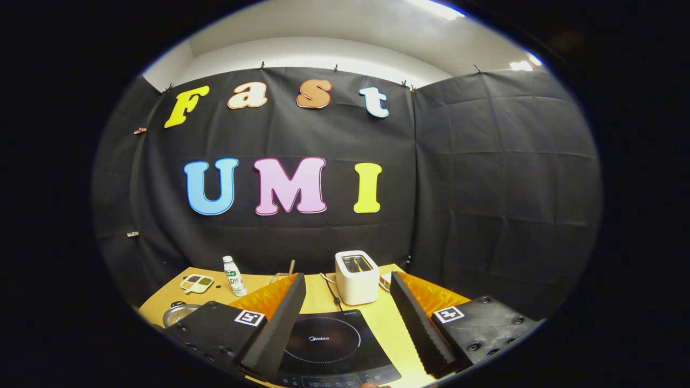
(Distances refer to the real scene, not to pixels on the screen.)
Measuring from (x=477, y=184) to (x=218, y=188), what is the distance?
1434 mm

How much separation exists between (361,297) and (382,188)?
72.8cm

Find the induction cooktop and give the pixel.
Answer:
(329, 345)

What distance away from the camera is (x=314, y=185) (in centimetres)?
92.4

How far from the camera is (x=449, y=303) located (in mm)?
73

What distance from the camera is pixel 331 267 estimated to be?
3.154 feet

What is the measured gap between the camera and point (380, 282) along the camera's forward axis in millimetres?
645

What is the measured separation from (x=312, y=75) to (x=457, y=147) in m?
1.094

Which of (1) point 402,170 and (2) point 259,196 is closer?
(2) point 259,196

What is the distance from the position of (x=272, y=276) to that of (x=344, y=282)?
0.432 m

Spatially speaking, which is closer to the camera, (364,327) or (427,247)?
(364,327)

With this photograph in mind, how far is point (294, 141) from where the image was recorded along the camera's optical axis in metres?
0.873

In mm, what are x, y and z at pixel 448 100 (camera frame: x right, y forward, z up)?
(747, 890, 806)

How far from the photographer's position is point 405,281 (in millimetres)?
116

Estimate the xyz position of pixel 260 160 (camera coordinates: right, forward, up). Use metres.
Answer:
(-0.455, 0.825, 0.229)

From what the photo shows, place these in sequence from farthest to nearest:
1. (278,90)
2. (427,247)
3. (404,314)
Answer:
(427,247) → (278,90) → (404,314)

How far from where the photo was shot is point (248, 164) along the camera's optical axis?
31.72 inches

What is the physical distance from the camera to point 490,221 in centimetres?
68.9
